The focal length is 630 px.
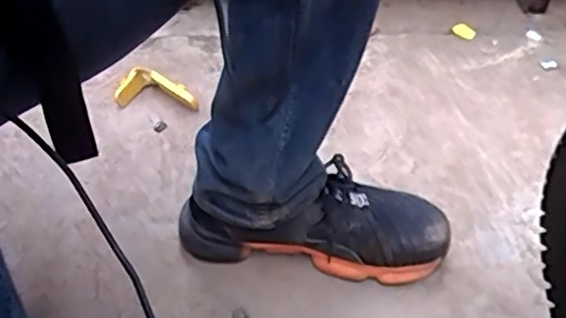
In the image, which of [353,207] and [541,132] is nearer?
[353,207]

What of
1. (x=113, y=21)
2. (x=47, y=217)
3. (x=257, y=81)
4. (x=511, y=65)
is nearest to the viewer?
(x=113, y=21)

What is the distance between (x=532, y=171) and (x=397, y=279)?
0.768 feet

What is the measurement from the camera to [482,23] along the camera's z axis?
0.961 m

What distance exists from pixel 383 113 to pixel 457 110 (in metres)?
0.095

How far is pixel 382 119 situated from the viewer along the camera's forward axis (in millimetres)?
823

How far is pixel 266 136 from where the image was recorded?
53.2 cm

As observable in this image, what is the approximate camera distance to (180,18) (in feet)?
3.232

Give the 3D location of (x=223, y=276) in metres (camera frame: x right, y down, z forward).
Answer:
(-0.063, 0.123, 0.661)

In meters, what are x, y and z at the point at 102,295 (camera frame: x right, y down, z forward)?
(-0.188, 0.143, 0.642)

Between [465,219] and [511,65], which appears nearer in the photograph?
[465,219]

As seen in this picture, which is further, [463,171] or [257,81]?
[463,171]

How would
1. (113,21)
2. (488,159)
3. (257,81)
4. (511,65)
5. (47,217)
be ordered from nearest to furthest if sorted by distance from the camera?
(113,21) < (257,81) < (47,217) < (488,159) < (511,65)

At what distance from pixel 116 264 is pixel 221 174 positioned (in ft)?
0.567

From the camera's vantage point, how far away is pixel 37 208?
2.339ft

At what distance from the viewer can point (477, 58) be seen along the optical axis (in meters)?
0.907

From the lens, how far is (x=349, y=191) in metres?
0.635

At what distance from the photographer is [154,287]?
643 millimetres

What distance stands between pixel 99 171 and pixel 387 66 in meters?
0.423

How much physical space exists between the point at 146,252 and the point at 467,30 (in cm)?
58.0

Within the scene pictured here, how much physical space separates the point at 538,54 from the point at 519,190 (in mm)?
264

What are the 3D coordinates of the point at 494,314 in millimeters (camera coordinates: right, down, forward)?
(204, 152, 645)

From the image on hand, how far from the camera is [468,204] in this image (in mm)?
730
